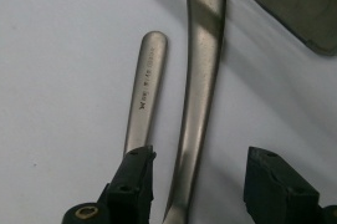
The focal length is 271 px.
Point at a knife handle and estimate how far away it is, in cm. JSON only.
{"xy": [195, 116], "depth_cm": 12.3}
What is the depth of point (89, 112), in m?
0.131
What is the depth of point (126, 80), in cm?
13.0
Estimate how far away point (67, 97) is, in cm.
13.3
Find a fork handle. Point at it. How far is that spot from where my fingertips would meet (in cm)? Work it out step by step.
Where the fingertips would meet: at (193, 162), depth ≈ 11.2 cm
Fork handle: at (147, 85), depth ≈ 12.7 cm
Ahead = object depth - fingertip depth = 12.7 - 11.2 = 1.5 cm
Right of the fingertips ≈ -2.1 cm
Down from the fingertips ≈ -3.5 cm
Straight-line distance = √(ahead² + right² + down²) = √(1.5² + (-2.1)² + (-3.5)²) = 4.3 cm
